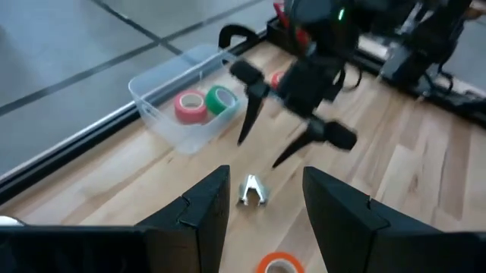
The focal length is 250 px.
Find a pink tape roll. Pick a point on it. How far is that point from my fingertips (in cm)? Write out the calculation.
Where the fingertips would meet: pixel (267, 181), depth ~ 11.0 cm
Pink tape roll: pixel (191, 111), depth ~ 44.0 cm
Ahead = object depth - fingertip depth = 44.0 - 11.0 = 33.0 cm
Right of the fingertips ~ -10.5 cm
Down from the fingertips ~ -6.8 cm
Distance = sqrt(ahead**2 + right**2 + down**2) = sqrt(33.0**2 + (-10.5)**2 + (-6.8)**2) = 35.3 cm
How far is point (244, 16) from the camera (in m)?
2.70
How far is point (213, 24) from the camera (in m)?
2.48
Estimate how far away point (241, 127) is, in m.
0.47
